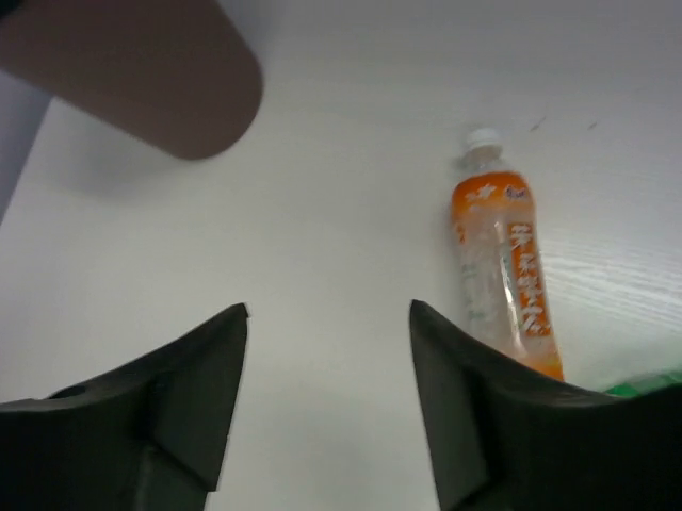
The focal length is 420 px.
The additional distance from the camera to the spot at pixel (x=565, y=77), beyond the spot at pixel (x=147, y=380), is 293 millimetres.
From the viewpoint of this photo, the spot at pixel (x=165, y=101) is 375 millimetres away.
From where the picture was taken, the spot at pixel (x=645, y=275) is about 323 millimetres away.
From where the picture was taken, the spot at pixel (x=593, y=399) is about 66 millimetres away.
